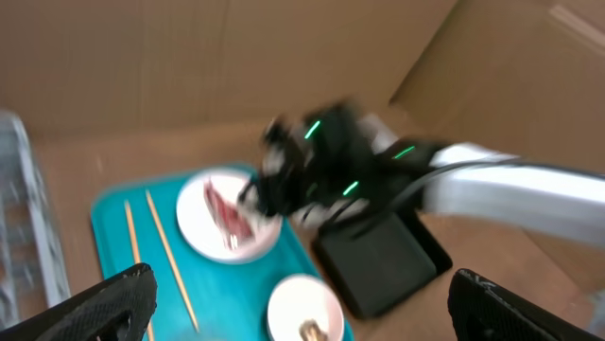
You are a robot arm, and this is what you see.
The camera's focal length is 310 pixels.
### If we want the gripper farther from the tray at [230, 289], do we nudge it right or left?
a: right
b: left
a

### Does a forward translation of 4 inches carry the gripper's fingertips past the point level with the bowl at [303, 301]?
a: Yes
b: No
b

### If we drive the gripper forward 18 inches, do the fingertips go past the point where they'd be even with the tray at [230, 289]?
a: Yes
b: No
a

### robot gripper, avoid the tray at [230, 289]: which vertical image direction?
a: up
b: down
a

